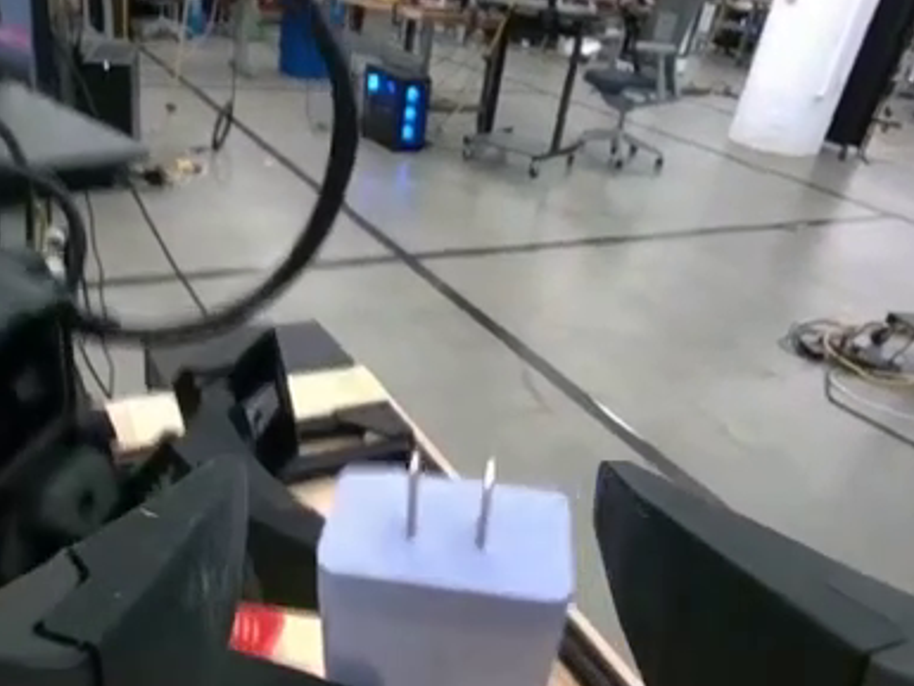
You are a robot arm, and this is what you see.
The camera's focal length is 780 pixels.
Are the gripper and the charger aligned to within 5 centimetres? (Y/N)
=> Y
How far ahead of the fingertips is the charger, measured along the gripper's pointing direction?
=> Approx. 1.6 centimetres
